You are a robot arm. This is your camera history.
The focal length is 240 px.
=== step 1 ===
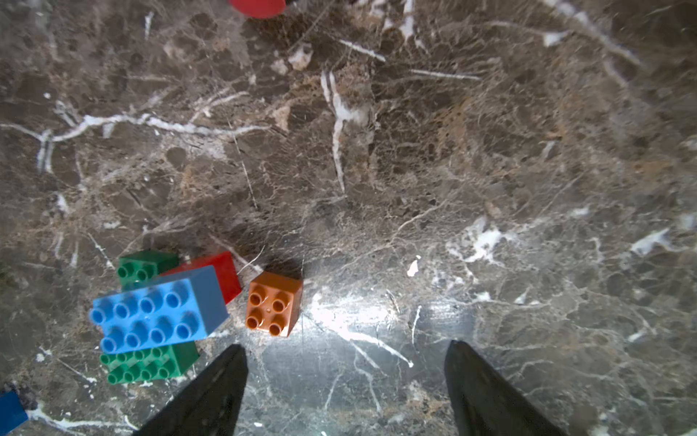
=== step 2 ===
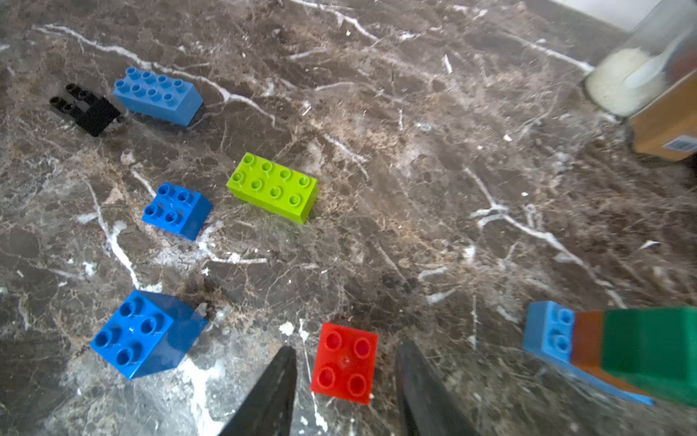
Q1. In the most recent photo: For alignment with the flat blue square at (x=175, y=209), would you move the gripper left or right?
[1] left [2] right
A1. 1

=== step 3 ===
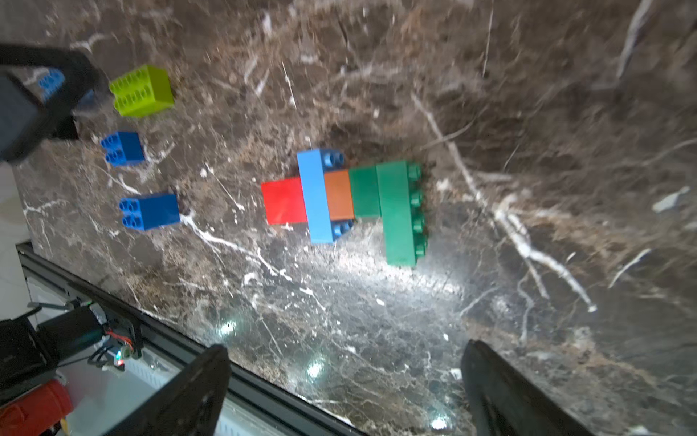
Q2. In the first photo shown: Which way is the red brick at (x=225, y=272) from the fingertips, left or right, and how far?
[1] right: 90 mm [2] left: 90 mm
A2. 2

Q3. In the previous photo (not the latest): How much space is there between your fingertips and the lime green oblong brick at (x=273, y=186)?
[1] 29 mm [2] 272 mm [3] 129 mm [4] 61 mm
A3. 3

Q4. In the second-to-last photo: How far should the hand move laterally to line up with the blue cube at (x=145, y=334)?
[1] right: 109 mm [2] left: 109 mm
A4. 2

